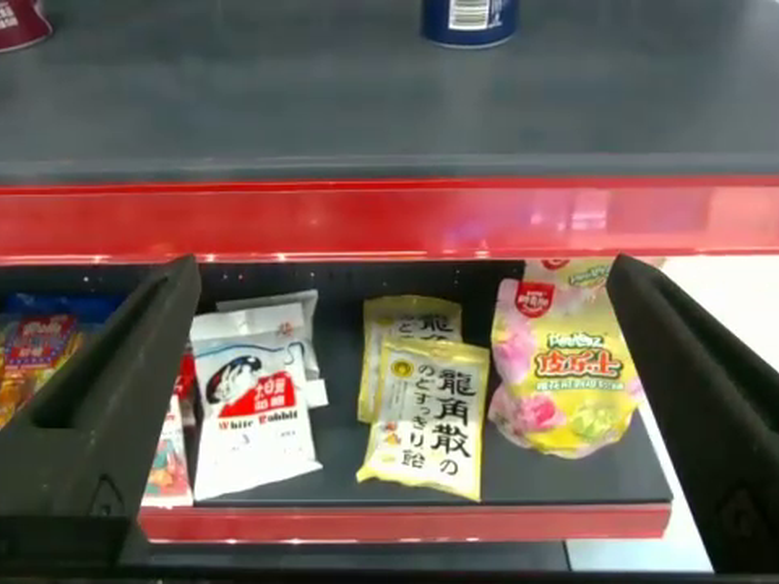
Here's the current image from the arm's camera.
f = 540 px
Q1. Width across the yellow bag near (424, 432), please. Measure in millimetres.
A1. Approximately 117 millimetres.

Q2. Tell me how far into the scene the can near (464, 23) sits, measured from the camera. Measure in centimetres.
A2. Approximately 34.9 centimetres.

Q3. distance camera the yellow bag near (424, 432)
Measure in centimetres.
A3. Approximately 59.1 centimetres.

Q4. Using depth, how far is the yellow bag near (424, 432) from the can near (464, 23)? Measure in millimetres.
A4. Approximately 410 millimetres.

